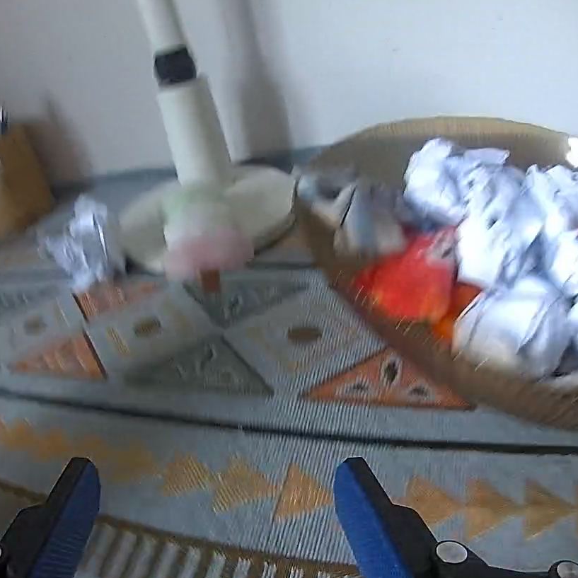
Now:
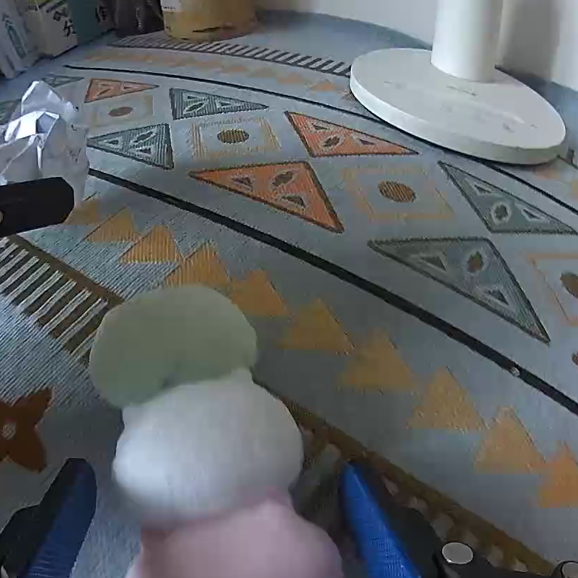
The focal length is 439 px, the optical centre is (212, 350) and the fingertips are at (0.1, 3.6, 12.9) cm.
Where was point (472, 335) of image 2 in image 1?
[203, 416]
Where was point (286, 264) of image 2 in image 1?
[72, 415]
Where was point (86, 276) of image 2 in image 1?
out of view
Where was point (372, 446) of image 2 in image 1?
[137, 519]
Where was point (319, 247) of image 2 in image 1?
[92, 395]
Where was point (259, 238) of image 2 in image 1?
[54, 402]
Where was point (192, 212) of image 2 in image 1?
[12, 397]
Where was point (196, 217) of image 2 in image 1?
[14, 400]
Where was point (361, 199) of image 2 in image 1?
[121, 346]
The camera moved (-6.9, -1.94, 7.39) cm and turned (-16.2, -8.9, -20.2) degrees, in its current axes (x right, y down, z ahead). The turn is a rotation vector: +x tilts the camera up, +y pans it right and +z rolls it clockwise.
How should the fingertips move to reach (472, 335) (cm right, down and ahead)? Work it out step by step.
In image 1: (203, 416)
Lens distortion: too large to triangulate
Estimated depth: about 14.4 cm
Right of the camera: about 9.8 cm
Down from the camera: about -0.6 cm
Offset = (right, down, depth) - fingertips = (9.8, -0.6, 14.4) - (0.1, 3.6, 12.9) = (9.7, -4.2, 1.5) cm
Is that point where the fingertips would close? no
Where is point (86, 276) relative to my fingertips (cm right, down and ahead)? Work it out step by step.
In image 1: out of view, so can't triangulate
Estimated depth: about 18.6 cm
Right of the camera: about -5.5 cm
Down from the camera: about -3.3 cm
Offset = (right, down, depth) - fingertips = (-5.5, -3.3, 18.6) - (0.1, 3.6, 12.9) = (-5.6, -6.9, 5.7) cm
Is that point where the fingertips would close? no
